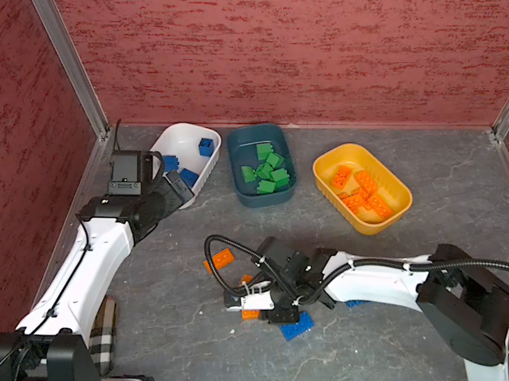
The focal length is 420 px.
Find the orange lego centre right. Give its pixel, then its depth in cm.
(357, 205), 104.5 cm
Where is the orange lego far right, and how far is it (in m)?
(371, 186), 1.080 m
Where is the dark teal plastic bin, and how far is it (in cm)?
(264, 174), 110.4 cm
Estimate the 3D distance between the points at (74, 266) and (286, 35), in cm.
73.3
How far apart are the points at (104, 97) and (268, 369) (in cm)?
85.6
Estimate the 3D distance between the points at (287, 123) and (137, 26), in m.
0.491
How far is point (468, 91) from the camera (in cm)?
116.7
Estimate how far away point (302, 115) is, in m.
1.244
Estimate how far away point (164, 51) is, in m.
1.066
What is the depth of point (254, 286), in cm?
77.5
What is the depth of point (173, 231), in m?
1.022
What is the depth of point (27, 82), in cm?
92.6
